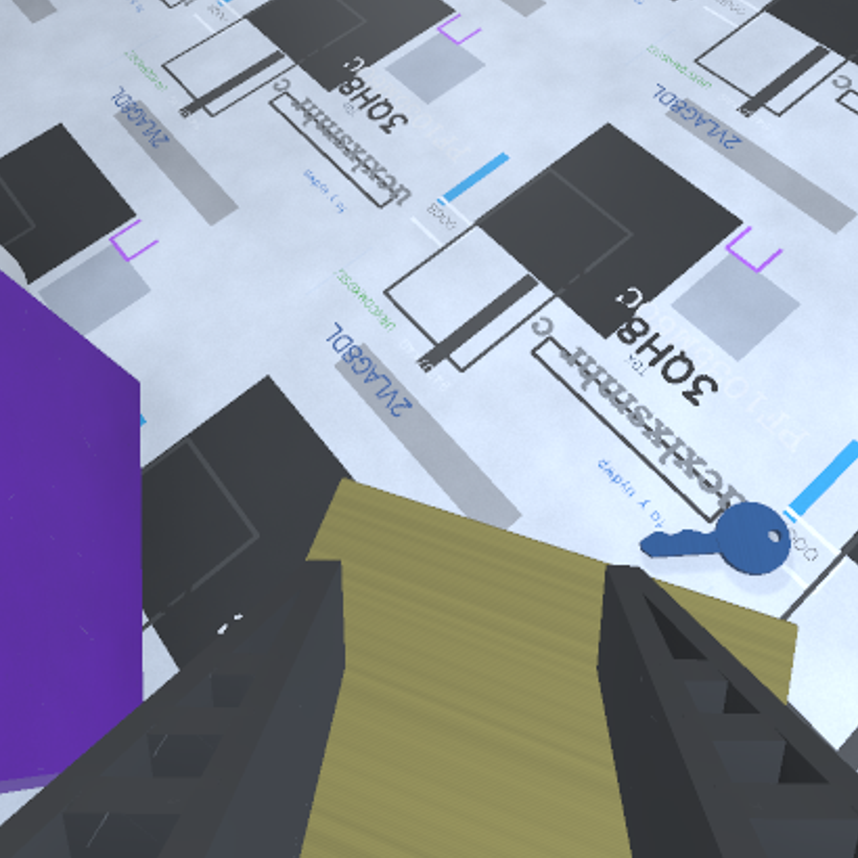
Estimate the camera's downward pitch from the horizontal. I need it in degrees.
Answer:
Around 67°.
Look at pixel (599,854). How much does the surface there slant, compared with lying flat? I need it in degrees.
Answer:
Around 0°.
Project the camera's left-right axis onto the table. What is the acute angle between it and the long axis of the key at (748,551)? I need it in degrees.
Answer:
Around 10°.
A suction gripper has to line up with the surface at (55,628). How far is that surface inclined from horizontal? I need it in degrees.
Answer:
Around 90°.
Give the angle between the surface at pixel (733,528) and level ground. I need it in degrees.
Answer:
Around 1°.
